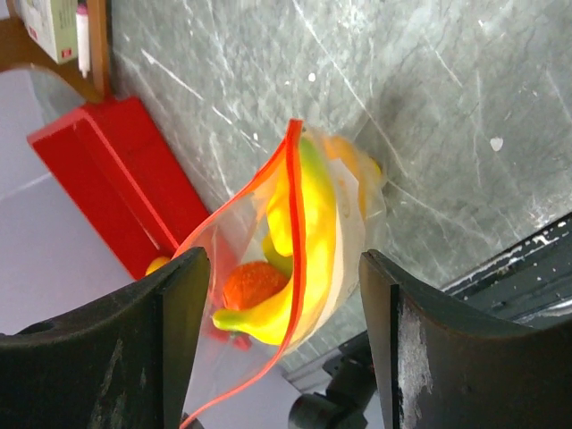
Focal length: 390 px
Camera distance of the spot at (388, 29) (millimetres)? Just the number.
273
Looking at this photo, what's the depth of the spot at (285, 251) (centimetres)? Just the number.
26.5
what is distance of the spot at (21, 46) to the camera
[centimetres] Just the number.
52.9
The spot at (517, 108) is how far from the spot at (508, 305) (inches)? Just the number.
7.6
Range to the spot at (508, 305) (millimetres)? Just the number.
353
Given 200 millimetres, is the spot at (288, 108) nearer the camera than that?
no
